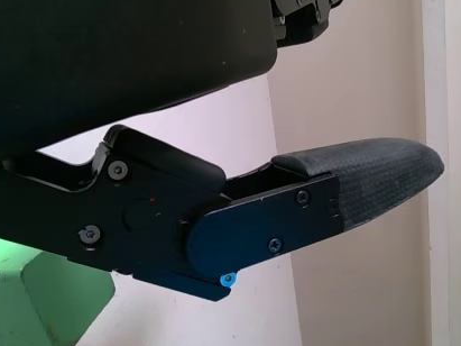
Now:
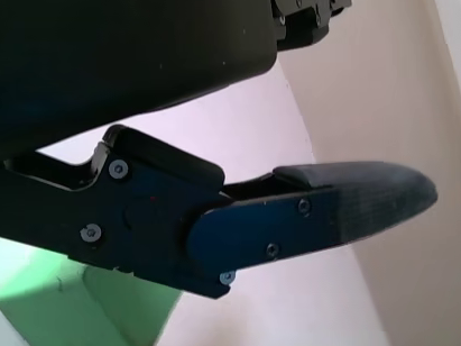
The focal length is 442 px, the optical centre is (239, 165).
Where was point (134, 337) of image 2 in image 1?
[57, 335]
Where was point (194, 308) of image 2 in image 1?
[123, 303]
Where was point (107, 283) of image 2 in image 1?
[43, 281]
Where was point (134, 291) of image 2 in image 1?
[67, 291]
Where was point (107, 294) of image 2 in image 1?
[41, 292]
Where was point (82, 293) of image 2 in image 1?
[18, 286]
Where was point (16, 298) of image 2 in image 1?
out of view
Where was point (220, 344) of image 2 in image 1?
[140, 341]
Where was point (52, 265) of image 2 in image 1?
out of view
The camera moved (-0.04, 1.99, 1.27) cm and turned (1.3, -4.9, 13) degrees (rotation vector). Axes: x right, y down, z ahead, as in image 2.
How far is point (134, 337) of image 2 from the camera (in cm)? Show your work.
In image 1: (57, 335)
Lens distortion: small
Corrected for the turn = (57, 335) rotated by (-1.3, 4.9, -13) degrees = (141, 374)
Disparity in y = 374 − 337 = 37 px
Pixels from centre = 374 − 165 = 209 px
Depth = (focal length × move down − pixels from centre × move ahead) / disparity = (442 × 1.99 − 209 × 1.27) / 37 = (879.58 − 265.43) / 37 = 614.15 / 37 = 16.6 cm
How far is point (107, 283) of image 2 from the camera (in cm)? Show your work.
In image 1: (43, 281)
Lens distortion: small
Corrected for the turn = (43, 281) rotated by (-1.3, 4.9, -13) degrees = (116, 324)
Disparity in y = 324 − 283 = 41 px
Pixels from centre = 324 − 165 = 159 px
Depth = (focal length × move down − pixels from centre × move ahead) / disparity = (442 × 1.99 − 159 × 1.27) / 41 = (879.58 − 201.93) / 41 = 677.65 / 41 = 16.5 cm
